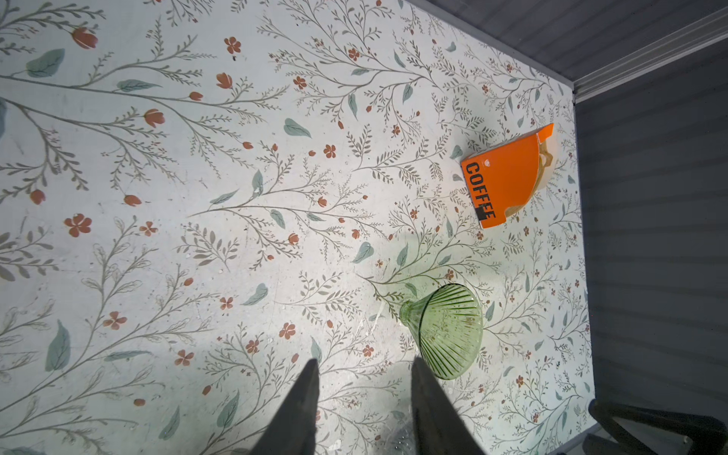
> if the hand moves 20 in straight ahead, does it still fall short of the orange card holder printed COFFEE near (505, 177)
No
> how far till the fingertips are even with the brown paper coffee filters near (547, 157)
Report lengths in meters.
About 0.287 m.
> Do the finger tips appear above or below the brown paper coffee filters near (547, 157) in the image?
In the image, the finger tips are below the brown paper coffee filters near (547, 157).
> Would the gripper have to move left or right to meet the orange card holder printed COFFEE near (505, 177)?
Right!
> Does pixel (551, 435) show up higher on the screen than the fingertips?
No.
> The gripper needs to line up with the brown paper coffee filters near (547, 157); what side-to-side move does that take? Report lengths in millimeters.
254 mm to the right or so.
